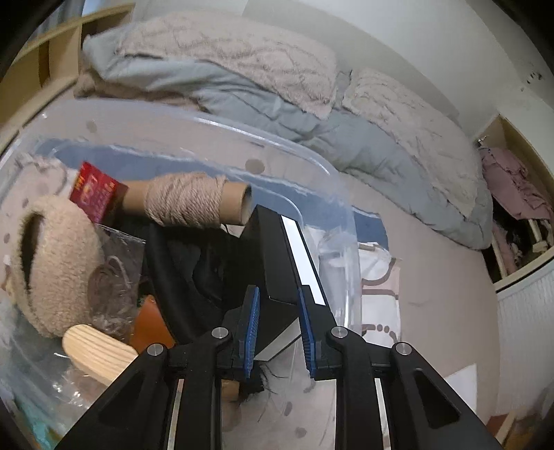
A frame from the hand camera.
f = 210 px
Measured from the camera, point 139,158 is eighteen centimetres away.
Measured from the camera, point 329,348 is seven centimetres away.
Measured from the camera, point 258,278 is thirteen centimetres away.
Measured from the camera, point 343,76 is fifty-nine centimetres away.
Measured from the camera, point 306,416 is twenty-four centimetres away.
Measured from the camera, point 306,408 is twenty-four centimetres away.
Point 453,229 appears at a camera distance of sixty-one centimetres.
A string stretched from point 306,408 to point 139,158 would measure forty centimetres.
